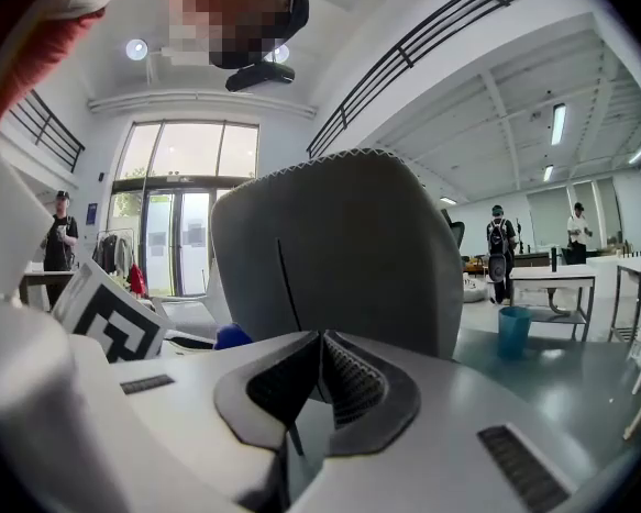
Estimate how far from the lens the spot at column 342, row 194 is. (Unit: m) 0.158 m
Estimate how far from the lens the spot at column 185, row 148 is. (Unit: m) 3.030 m
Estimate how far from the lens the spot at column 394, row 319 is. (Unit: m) 0.169 m
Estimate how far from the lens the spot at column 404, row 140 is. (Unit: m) 2.344 m
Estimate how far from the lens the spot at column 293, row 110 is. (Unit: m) 3.676 m
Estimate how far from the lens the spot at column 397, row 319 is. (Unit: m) 0.168 m
